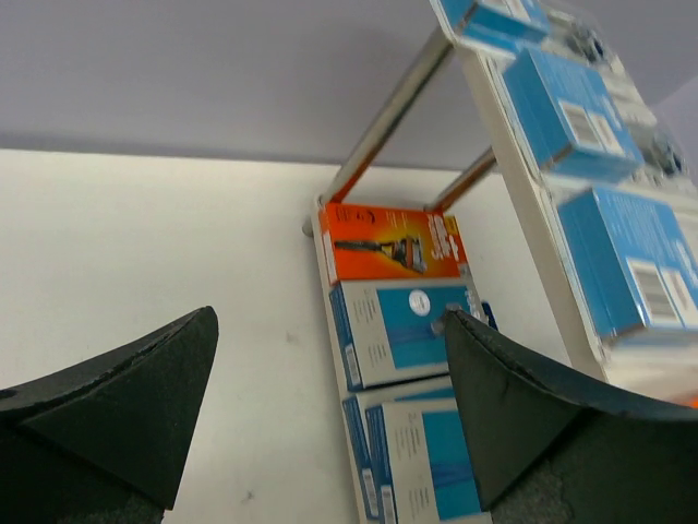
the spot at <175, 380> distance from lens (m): 0.112
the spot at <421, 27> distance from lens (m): 0.482
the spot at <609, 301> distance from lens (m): 0.207
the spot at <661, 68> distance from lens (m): 0.663
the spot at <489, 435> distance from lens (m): 0.105
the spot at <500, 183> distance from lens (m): 0.828
